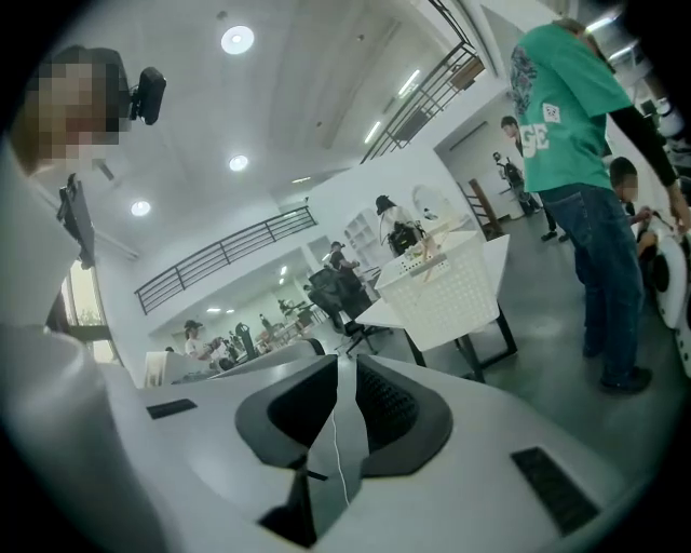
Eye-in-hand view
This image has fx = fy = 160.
How far is the surface at x=477, y=188 from me, looking through this camera, in m? Just the number.
2.60
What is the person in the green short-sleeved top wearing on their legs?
Blue jeans
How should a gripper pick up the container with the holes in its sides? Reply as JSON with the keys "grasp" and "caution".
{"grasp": "pinch the upper rim from above", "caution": "keep it level and squeeze gently so the thin walls don't bend"}
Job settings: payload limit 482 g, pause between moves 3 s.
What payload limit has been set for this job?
The payload limit is 482 g.
Quick sanity check: the surface at x=224, y=252 more than 3 m out from the camera?
yes
depth from camera for the basket @ x=448, y=286
Give it in m. Just the number.
0.32
Tell me the distance from the viewpoint to the surface at x=256, y=176. Give it in m. Just the number.
4.66
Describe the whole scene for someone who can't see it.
This is a wide, fisheye view of a bright, white-walled indoor space with a high ceiling, round ceiling lights and a railed upper level. Several people are standing or working around the room, some of them at tables. The dark jaws of a gripper are at the bottom of the view.
